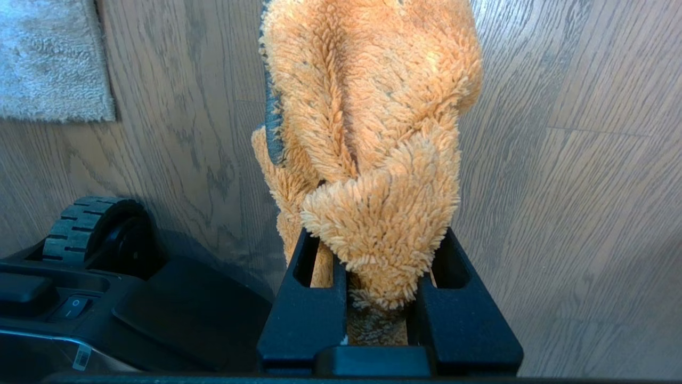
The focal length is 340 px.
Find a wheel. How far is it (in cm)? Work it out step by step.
Pixel: (91, 217)
Endpoints: (73, 203), (100, 245)
Size in the image = sqrt((100 - 73)^2 + (245 - 203)^2) = 50 px
Actual size: about 6.1 cm
Distance from the camera = focal length * actual size / size in the image = 340 * 6.1 / 50 = 41.5 cm
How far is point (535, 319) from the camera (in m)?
0.483
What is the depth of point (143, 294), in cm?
33.3
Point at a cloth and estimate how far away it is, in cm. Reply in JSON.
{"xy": [53, 64], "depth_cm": 37.4}
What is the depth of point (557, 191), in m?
0.396
